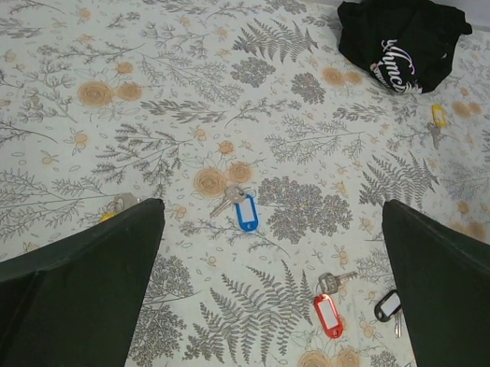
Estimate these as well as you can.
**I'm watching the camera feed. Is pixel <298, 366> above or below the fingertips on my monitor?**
Below.

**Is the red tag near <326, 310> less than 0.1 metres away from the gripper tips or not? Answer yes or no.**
No.

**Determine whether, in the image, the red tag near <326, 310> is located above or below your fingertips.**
Below.

